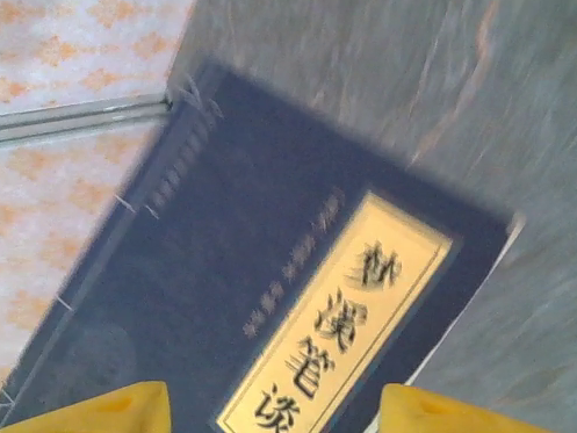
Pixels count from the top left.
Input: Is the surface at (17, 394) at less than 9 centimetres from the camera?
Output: no
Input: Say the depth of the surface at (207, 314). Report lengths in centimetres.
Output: 15.9 centimetres
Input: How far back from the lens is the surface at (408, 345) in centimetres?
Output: 13.2 centimetres
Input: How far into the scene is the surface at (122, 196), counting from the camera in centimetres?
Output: 18.0 centimetres
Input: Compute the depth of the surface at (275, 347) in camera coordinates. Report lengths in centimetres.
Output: 14.8 centimetres
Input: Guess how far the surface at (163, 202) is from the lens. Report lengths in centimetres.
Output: 17.3 centimetres
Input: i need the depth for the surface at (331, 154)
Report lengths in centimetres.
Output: 15.2 centimetres
